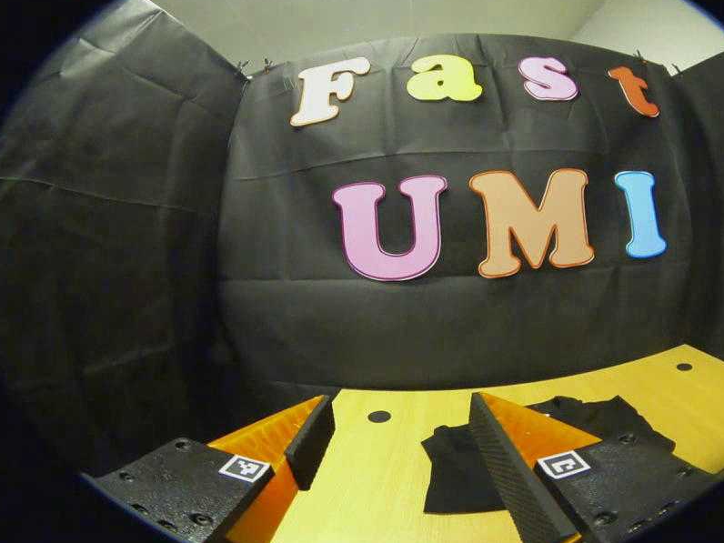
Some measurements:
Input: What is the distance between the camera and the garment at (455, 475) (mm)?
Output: 333 mm
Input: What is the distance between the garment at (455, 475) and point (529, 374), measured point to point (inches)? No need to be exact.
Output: 17 in
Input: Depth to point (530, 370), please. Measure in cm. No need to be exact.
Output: 64 cm
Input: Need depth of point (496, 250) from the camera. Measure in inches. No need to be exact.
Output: 26 in
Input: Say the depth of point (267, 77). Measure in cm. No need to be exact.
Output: 85 cm
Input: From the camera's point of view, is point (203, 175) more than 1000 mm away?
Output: No
